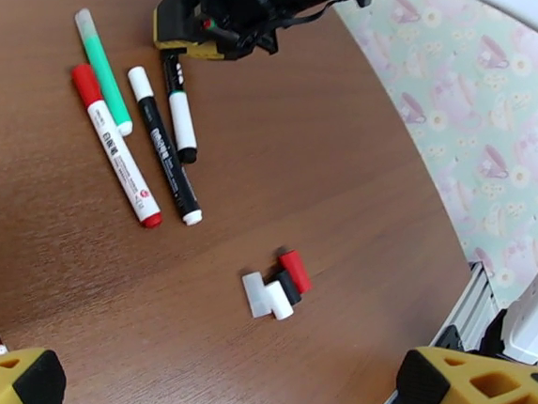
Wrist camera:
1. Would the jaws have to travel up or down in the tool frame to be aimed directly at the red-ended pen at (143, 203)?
down
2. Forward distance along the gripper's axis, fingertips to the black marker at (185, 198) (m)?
0.207 meters
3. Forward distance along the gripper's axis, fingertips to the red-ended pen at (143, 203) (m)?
0.184 meters
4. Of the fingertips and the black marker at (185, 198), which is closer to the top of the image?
the black marker at (185, 198)
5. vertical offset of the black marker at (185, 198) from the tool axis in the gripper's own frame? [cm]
7.0 centimeters down
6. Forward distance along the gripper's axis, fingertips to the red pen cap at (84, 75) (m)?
0.244 meters
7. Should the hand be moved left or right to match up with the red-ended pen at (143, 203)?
left
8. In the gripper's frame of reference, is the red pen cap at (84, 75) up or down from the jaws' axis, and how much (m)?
0.022 meters up
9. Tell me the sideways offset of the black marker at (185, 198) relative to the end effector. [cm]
4.0 centimeters to the left
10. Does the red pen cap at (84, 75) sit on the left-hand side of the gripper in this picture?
yes
